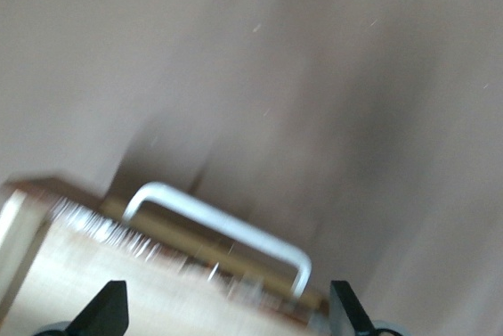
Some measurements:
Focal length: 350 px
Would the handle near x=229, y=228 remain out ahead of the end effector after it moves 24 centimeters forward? No
